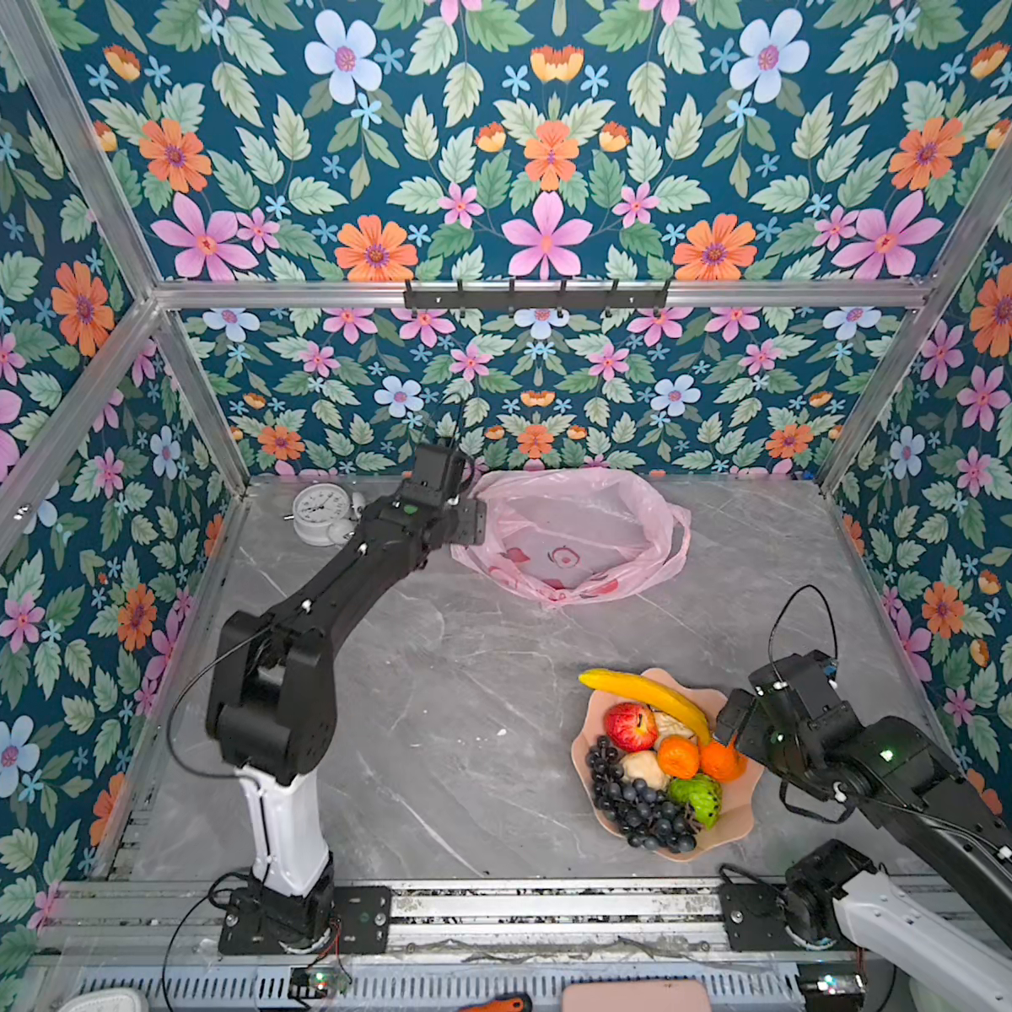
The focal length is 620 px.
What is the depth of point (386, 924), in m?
0.750
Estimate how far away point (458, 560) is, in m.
1.075
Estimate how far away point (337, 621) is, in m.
0.554
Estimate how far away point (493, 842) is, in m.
0.818
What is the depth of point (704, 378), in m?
1.098
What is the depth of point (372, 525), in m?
0.652
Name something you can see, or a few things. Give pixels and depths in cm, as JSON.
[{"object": "fake red apple", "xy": [633, 725], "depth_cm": 84.1}, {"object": "fake beige garlic bulb", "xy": [643, 763], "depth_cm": 81.7}, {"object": "fake purple grapes", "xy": [647, 816], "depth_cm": 74.9}, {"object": "fake green apple", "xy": [704, 794], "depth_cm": 77.3}, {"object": "black hook rail", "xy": [459, 298], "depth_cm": 93.7}, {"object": "aluminium mounting rail", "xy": [434, 920], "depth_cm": 76.8}]
